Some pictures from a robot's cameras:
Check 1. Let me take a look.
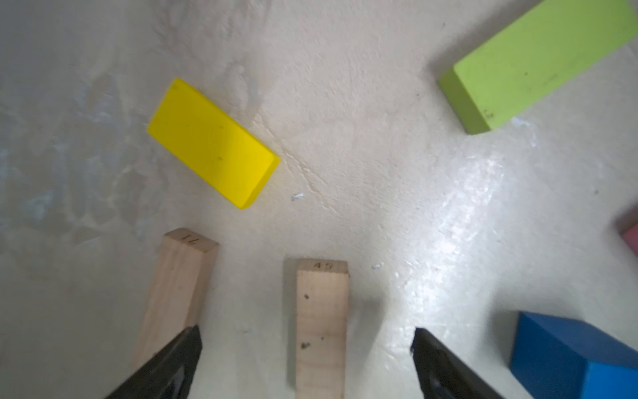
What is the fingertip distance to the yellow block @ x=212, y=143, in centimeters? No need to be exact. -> 9
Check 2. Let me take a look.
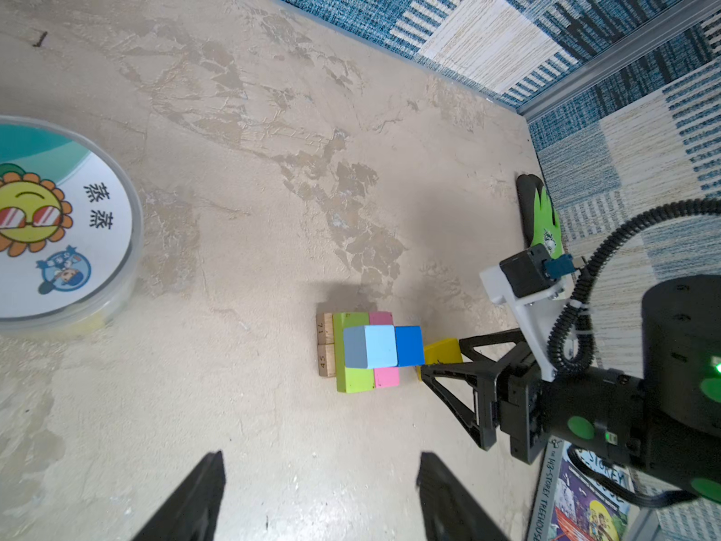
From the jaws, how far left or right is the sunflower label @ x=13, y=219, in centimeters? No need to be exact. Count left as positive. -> +12
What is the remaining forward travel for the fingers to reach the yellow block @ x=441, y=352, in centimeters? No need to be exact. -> 20
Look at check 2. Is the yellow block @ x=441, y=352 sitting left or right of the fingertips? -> right
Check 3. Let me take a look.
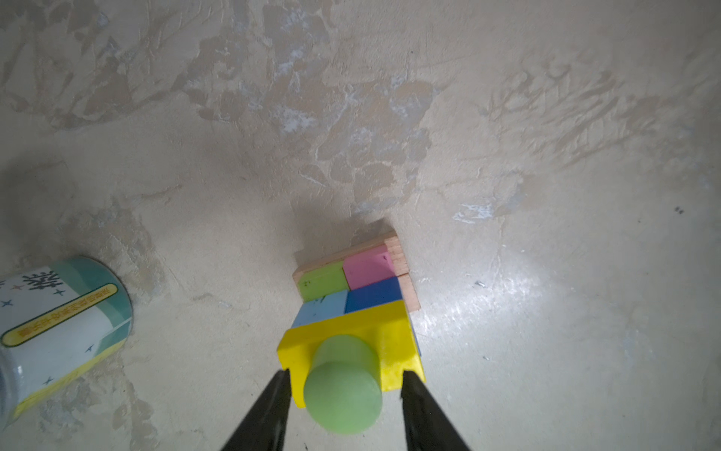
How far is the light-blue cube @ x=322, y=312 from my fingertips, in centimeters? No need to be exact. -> 4
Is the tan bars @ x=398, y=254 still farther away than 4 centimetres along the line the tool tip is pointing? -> yes
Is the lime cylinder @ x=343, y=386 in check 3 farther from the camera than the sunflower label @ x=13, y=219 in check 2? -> no
